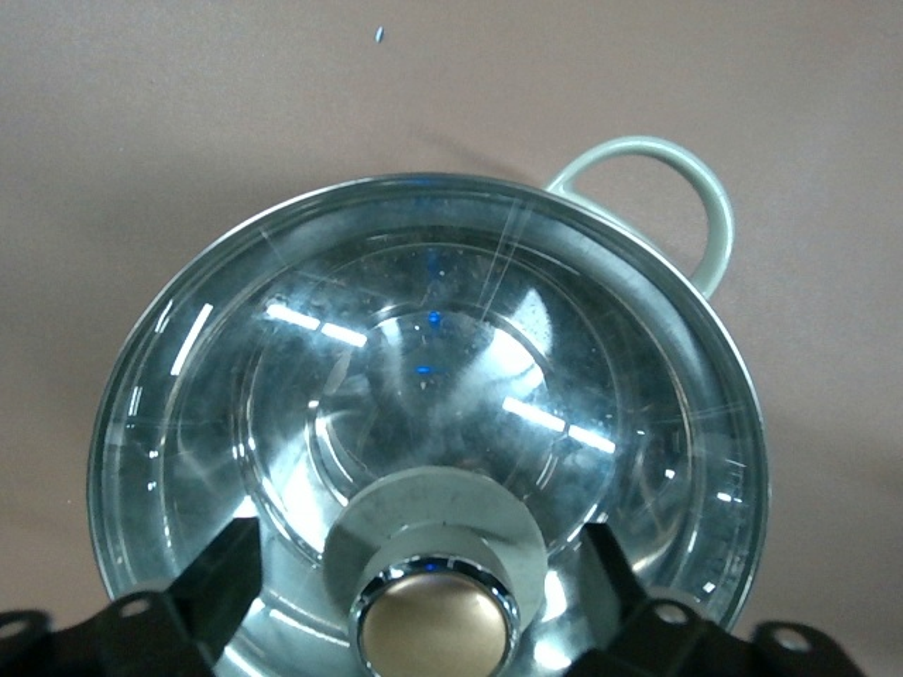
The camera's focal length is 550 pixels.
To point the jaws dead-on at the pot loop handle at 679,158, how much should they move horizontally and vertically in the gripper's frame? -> Go 87 millimeters to the right and 124 millimeters up.
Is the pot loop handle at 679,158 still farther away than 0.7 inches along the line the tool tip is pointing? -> yes
